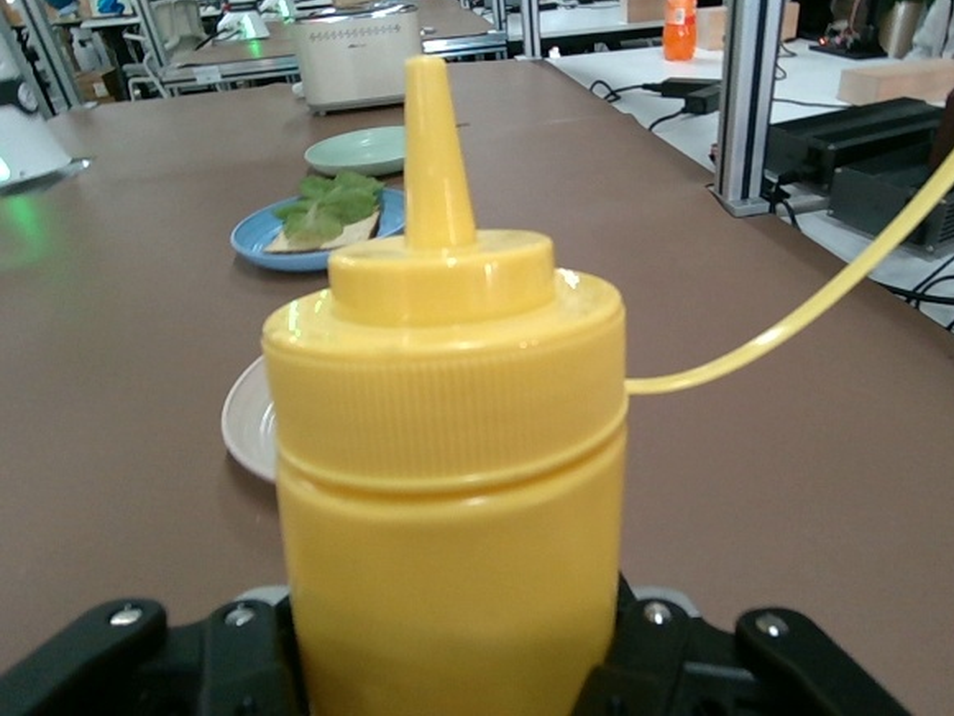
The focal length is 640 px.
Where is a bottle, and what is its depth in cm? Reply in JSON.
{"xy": [450, 394], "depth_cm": 7.9}
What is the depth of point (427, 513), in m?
0.081
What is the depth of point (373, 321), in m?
0.085
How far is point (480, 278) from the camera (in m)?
0.085
